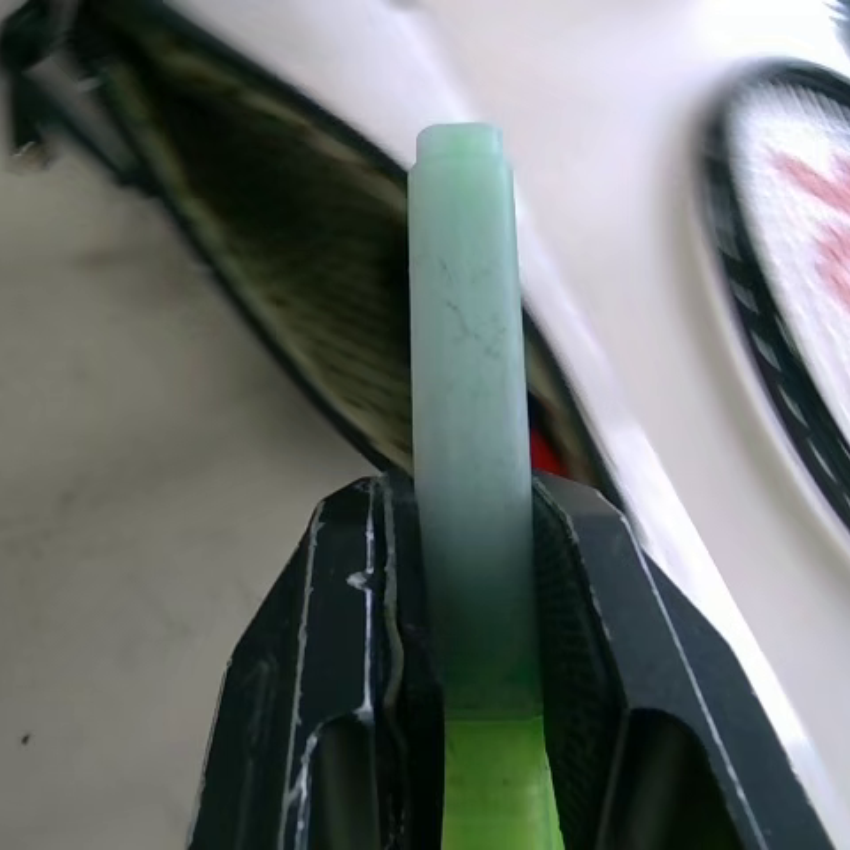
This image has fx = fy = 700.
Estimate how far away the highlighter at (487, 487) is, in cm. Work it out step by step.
Physical size ≈ 1.4 cm
Edge pixels: (415, 493), (531, 485)
Size in the image = √((531 − 415)² + (493 − 485)²) = 116 px
Depth = focal length × physical size ÷ size in the image = 700 × 1.4 ÷ 116 = 8.4 cm
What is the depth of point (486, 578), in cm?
7.9
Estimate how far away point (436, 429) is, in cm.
8.4
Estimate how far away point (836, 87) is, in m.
0.395
